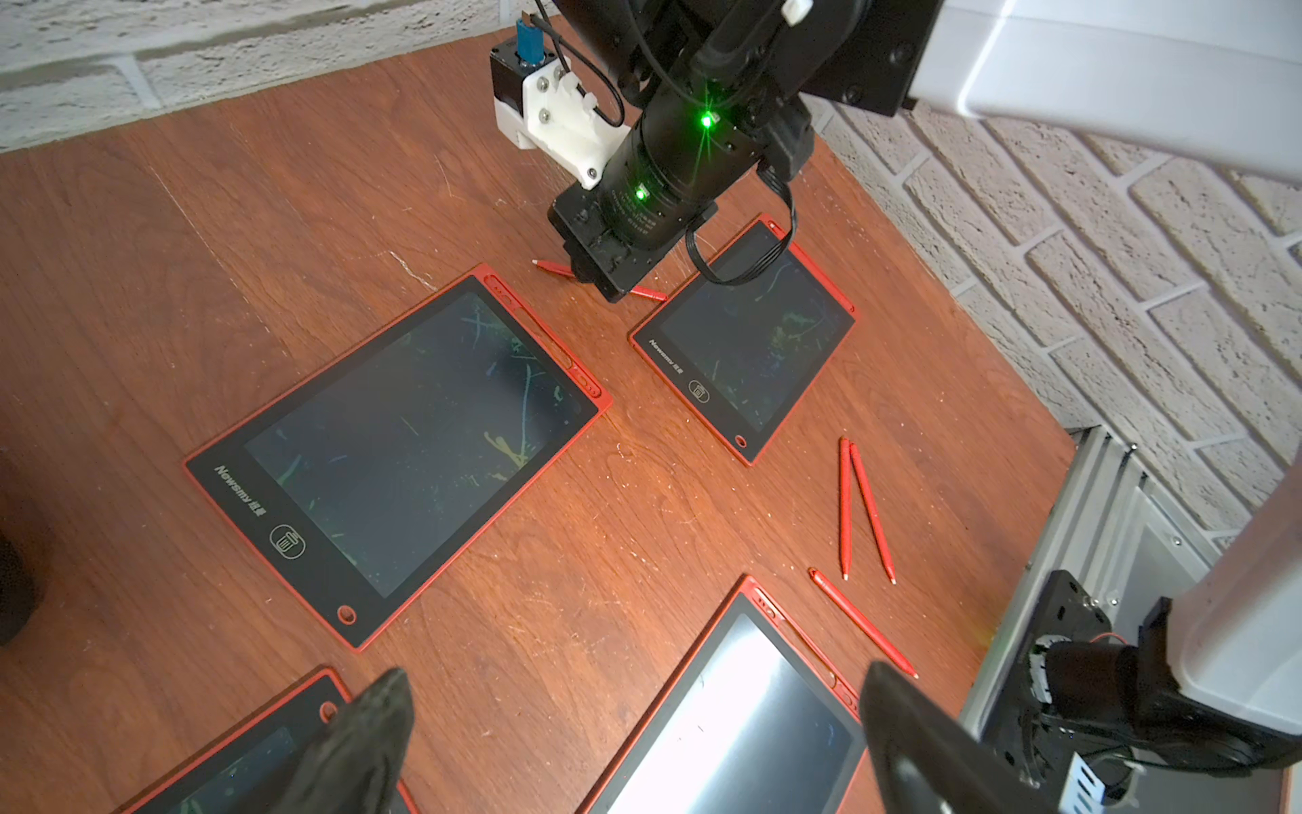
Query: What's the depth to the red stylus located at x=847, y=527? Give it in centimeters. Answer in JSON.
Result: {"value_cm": 38.0}
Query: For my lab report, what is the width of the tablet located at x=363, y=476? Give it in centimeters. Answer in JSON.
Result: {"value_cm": 14.2}
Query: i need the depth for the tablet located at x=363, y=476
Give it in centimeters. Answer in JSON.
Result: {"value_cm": 28.5}
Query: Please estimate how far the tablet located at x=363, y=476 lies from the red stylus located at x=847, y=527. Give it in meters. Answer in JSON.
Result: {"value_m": 0.361}
